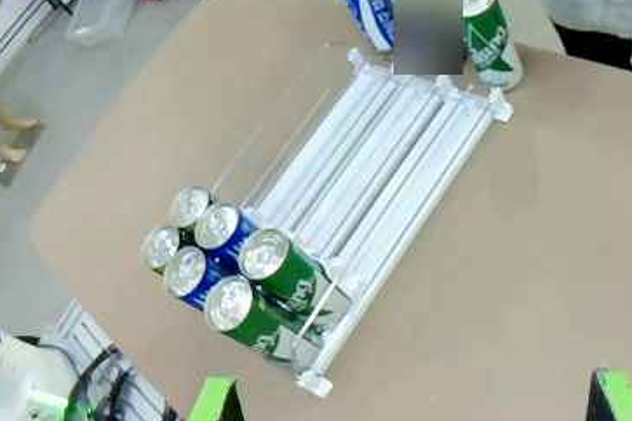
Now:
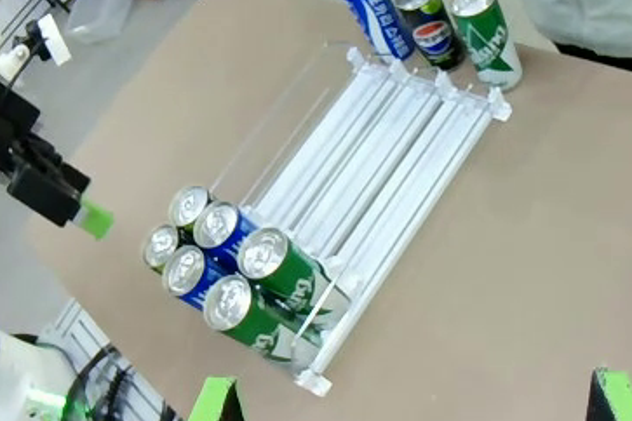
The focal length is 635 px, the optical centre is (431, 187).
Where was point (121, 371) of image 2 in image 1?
[122, 372]
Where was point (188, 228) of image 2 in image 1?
[190, 229]
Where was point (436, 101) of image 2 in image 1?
[436, 102]
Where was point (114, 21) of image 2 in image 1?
[116, 23]
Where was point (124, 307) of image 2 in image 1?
[126, 308]
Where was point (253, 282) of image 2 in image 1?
[254, 283]
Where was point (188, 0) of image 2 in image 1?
[190, 2]
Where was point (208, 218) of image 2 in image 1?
[209, 219]
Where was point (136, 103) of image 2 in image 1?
[138, 104]
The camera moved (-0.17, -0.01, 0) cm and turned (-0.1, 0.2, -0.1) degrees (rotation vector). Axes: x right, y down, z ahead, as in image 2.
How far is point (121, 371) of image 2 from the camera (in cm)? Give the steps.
In image 1: (122, 372)
Lens distortion: too large to triangulate
Depth by eye ≈ 88.9 cm
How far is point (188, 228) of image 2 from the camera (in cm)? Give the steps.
In image 1: (190, 229)
Lens distortion: too large to triangulate
Depth by eye ≈ 64.1 cm
